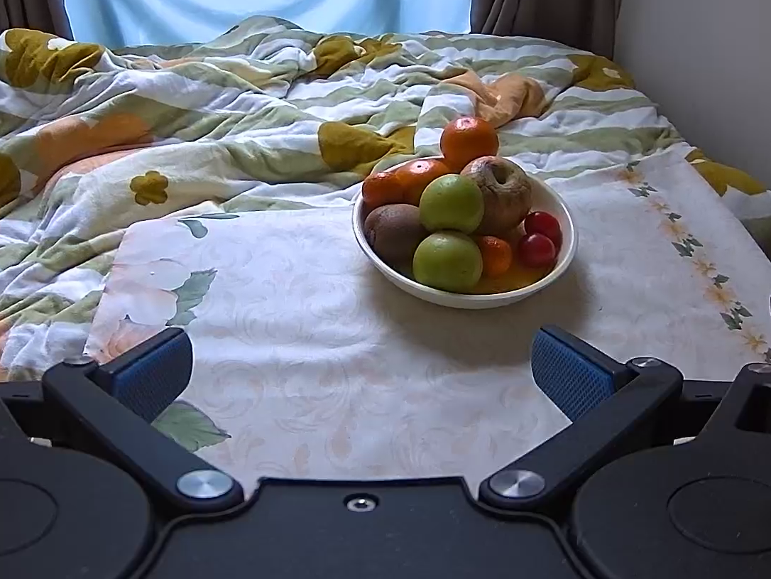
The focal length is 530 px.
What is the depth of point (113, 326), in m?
0.398
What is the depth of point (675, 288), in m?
0.417
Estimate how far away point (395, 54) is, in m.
1.207
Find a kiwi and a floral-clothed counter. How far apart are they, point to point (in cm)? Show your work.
Kiwi: pixel (394, 227), depth ≈ 43.0 cm
Floral-clothed counter: pixel (305, 355), depth ≈ 38.1 cm
Gap across the image ≈ 11.5 cm
Depth gap = 43.0 - 38.1 = 4.9 cm
Straight-line distance = √(gap across the image² + depth gap²) = √(11.5² + 4.9²) = 12.5 cm
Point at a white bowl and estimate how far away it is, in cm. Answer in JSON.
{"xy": [564, 263], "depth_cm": 40.0}
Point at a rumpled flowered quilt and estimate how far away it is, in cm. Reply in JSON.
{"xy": [78, 170], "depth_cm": 85.0}
